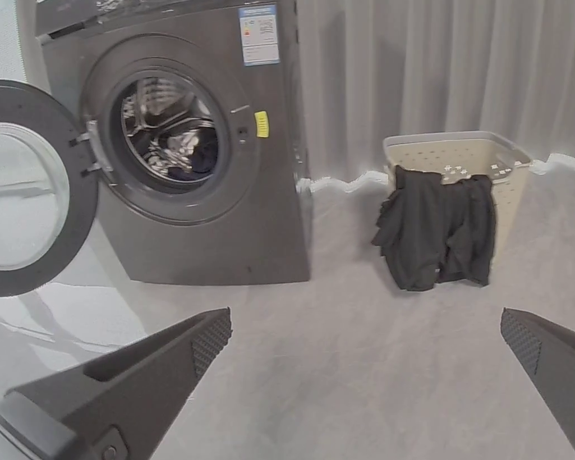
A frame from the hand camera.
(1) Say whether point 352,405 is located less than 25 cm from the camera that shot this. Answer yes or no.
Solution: No.
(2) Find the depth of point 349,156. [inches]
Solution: Approx. 46.0 in.
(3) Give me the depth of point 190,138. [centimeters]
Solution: Approx. 94.1 cm.
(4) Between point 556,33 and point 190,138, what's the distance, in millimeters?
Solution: Approx. 1575 mm.
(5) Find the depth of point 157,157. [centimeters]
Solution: Approx. 96.2 cm.
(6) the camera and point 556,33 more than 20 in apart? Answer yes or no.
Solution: Yes.
